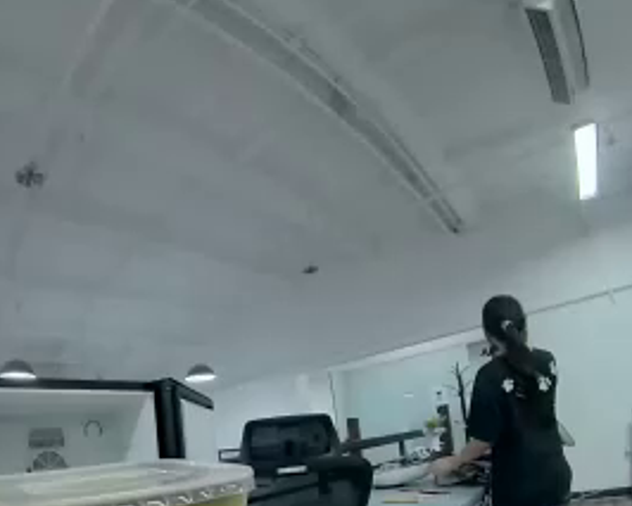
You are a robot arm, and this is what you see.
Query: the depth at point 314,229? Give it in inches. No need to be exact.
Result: 174 inches
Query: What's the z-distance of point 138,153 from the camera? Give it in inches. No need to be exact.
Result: 110 inches
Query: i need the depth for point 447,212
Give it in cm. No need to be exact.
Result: 482 centimeters
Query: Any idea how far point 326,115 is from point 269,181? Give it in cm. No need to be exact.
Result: 82 centimeters
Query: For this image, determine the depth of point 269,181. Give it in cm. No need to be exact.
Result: 357 centimeters
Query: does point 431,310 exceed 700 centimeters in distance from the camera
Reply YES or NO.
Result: NO
